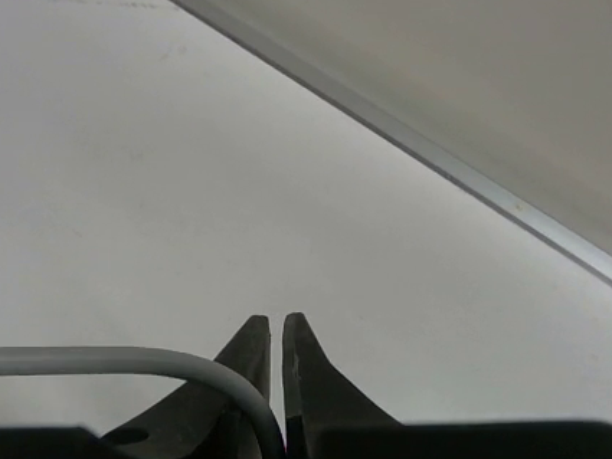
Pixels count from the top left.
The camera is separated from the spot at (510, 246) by 51.5cm.
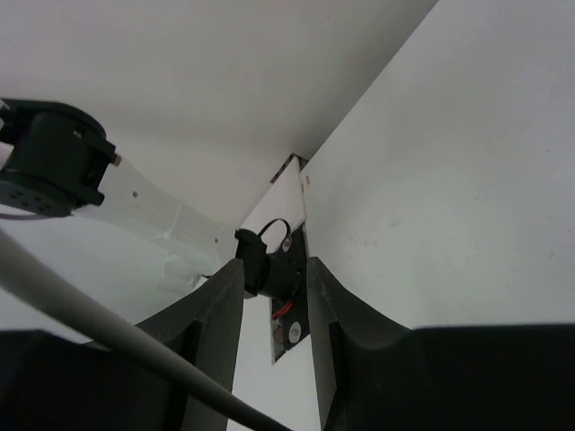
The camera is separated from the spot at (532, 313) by 26.4cm.
